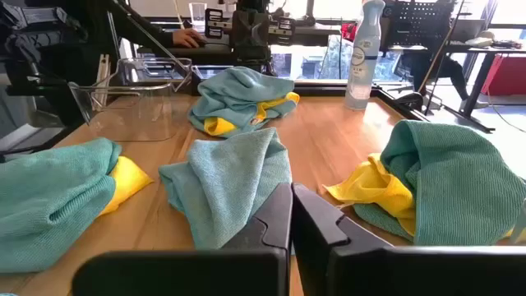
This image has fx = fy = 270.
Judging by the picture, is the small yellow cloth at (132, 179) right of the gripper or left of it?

left

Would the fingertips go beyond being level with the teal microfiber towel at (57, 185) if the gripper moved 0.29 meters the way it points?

yes

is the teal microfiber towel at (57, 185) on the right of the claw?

no

